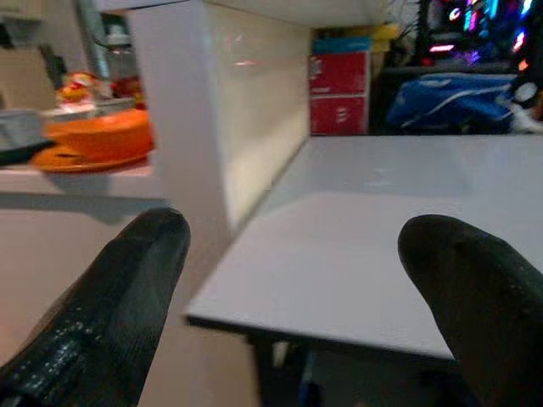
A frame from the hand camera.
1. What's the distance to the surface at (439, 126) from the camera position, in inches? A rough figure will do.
35 in
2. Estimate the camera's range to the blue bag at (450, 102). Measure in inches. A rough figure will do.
33 in
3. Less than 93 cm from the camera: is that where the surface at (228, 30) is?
Yes
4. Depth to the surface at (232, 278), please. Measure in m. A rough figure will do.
0.35 m
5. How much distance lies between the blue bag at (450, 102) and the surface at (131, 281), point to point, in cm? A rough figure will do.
95 cm
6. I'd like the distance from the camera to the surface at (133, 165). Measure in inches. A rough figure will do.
20 in
